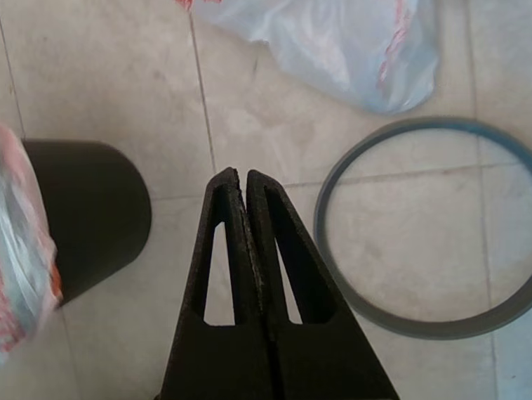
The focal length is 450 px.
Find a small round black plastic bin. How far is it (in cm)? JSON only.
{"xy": [92, 188], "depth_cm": 51.2}
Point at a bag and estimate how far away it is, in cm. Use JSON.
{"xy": [333, 2], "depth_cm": 42.2}
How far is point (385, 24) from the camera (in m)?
0.41
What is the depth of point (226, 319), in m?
0.63
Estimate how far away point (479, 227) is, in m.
0.49
